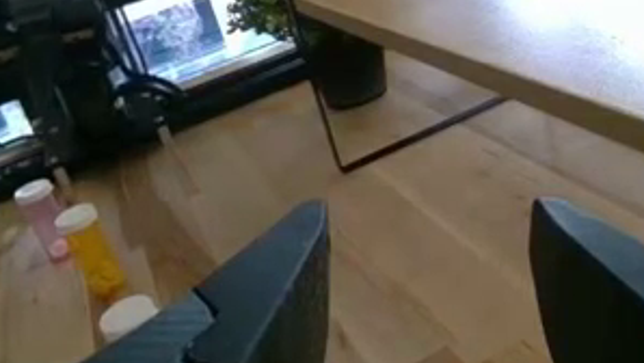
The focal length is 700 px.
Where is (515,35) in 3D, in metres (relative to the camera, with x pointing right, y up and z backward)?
(0.084, 0.063, -0.294)

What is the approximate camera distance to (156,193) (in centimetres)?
63.0

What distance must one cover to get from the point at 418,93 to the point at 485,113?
9.2 cm

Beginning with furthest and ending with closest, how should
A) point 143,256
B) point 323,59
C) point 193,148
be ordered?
point 193,148
point 323,59
point 143,256

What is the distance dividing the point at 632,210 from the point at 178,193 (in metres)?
0.37

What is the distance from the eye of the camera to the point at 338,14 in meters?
0.41

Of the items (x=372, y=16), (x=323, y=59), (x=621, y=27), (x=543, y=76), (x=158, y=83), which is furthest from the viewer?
(x=158, y=83)

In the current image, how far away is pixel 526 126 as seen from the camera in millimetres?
542

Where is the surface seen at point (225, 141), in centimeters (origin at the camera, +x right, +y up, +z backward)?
(-9.2, 4.0, -69.2)

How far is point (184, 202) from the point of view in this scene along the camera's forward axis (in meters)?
0.60

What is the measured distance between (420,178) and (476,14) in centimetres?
20.3

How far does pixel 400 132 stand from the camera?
0.60 meters

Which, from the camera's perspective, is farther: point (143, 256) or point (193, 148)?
point (193, 148)

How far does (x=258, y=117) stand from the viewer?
729mm

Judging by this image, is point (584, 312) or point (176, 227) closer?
point (584, 312)

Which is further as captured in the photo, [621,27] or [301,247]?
[621,27]

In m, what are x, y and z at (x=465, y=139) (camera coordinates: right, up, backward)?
(0.116, 0.034, -0.553)

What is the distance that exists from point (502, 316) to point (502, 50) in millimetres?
153

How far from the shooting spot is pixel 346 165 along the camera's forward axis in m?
0.57

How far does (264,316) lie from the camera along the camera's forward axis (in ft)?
0.23

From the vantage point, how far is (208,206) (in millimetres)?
579

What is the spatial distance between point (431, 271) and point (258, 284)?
352mm

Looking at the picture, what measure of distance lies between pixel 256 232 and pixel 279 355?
450mm
